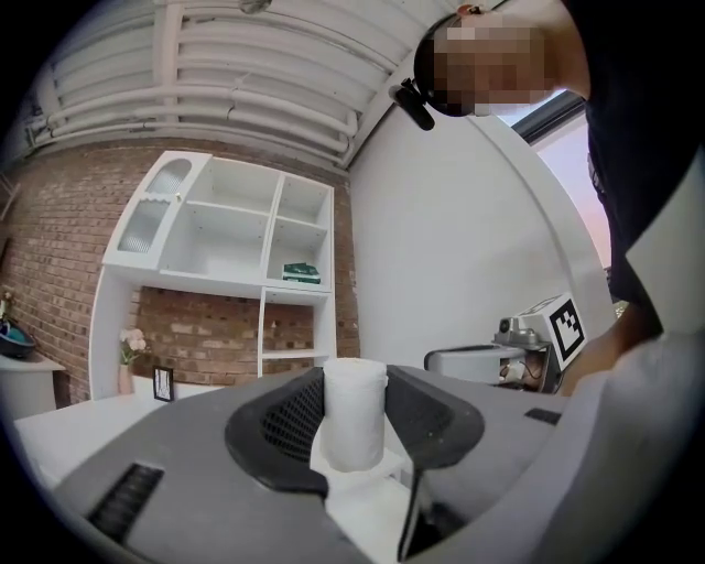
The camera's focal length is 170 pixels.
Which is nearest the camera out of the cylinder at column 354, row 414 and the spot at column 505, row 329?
The cylinder at column 354, row 414 is nearer.
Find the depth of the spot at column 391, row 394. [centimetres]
The spot at column 391, row 394 sits about 9.9 cm away.
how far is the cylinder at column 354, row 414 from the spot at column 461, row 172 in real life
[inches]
Best guess: 35.6 in.
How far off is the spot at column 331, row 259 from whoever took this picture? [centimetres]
Maybe 78.4 cm.
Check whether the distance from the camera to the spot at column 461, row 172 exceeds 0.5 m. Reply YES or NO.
YES.
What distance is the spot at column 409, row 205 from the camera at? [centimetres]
Close to 85.7 cm.
